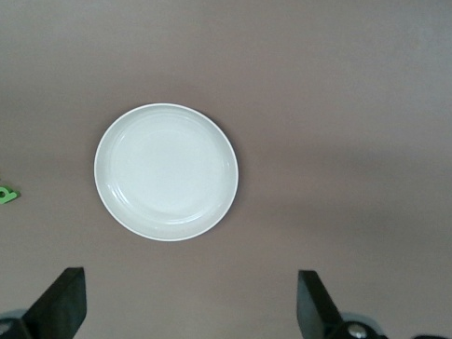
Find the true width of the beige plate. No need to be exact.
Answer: ~8 in
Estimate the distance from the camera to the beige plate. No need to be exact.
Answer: ~20 in
